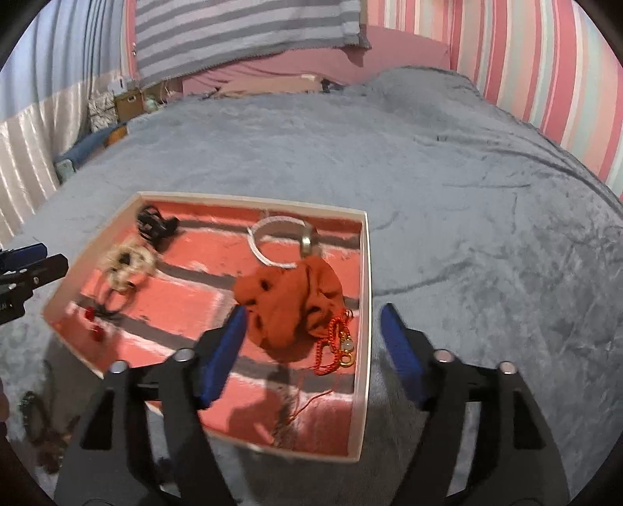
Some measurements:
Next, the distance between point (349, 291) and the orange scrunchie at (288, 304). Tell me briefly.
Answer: Straight line: 3.5 inches.
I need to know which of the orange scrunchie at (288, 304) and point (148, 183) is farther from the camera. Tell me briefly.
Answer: Looks like point (148, 183).
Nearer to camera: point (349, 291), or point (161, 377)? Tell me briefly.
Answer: Point (161, 377), by the look of it.
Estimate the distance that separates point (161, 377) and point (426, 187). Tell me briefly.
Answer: 16.6 inches
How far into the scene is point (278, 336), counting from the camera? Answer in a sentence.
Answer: I'd say 5.6 inches.
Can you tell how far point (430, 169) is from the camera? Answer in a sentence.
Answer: That's 16.6 inches.
